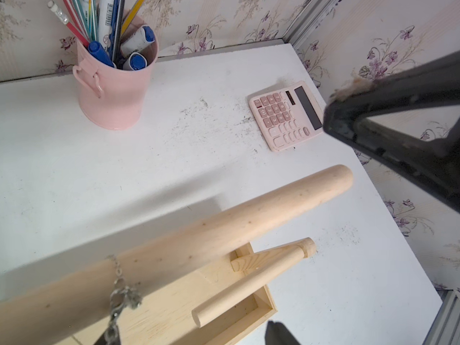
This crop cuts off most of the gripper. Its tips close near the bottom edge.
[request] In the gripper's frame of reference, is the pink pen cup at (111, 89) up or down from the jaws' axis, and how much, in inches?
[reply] 2.5in up
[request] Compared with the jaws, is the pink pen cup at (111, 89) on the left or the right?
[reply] left
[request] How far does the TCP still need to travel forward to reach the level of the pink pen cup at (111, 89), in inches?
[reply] 10.0in
